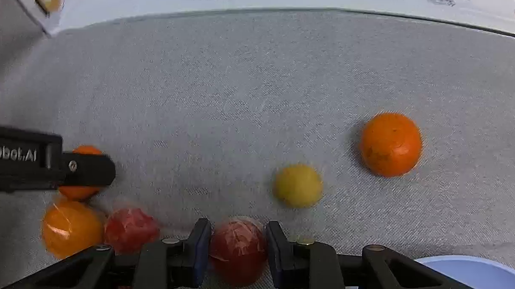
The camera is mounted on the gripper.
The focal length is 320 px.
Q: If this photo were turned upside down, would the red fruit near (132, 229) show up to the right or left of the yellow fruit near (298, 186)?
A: right
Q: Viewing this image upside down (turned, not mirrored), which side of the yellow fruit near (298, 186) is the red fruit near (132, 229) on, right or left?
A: right
